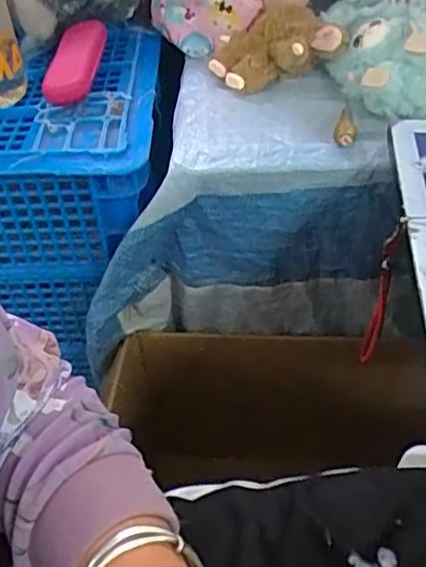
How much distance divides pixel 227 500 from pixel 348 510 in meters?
0.09

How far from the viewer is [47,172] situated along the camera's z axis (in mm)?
587

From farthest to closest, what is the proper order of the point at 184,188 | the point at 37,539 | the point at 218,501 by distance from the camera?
the point at 184,188
the point at 218,501
the point at 37,539

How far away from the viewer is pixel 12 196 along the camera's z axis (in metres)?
0.62

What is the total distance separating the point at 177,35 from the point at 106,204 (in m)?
0.22

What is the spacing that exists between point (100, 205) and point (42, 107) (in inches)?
4.71

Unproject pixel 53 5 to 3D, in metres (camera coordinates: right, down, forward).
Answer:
(-0.177, -0.309, 0.689)

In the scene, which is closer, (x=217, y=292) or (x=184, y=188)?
(x=184, y=188)

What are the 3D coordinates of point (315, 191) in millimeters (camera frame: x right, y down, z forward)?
(94, -85, 591)

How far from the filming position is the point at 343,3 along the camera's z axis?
0.70 metres

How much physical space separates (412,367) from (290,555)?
0.36 meters

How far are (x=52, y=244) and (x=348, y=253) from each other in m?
0.31

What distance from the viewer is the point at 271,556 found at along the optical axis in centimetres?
43.9

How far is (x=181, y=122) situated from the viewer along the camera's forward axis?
62.3 cm

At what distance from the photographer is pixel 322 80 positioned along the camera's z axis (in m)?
0.67

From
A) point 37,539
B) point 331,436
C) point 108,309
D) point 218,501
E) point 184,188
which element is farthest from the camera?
point 331,436

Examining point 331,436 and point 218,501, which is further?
point 331,436

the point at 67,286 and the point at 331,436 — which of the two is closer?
the point at 67,286

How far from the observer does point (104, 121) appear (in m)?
0.62

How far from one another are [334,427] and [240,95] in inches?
16.11

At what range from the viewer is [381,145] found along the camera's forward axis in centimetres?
58.8

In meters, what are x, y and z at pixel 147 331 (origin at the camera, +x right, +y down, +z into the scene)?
(-0.076, 0.055, 0.747)

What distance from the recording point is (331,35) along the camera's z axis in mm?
632
